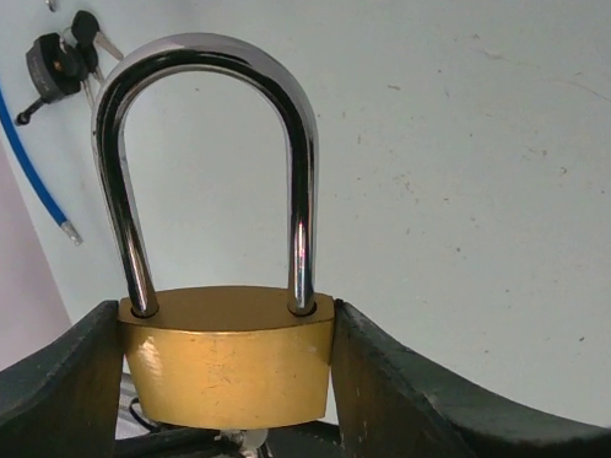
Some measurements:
Input: If this image were shown on a transparent display and viewed from its back, is the brass padlock to the right or left of the key seen at 87,33?
Output: left
Input: If the column index for the brass padlock were accidentally copied from the key seen at 87,33, would it be too small or too large, with columns numbered left to right?
Output: too small
Input: To drag a selection box from the center of the key seen at 87,33 to the center of the brass padlock in top-origin pixel coordinates, would the y displacement be positive or negative?
Output: positive
Input: Scanning upward from the bottom edge of the image, which of the brass padlock or the key seen at 87,33 do you hit first?
Output: the brass padlock
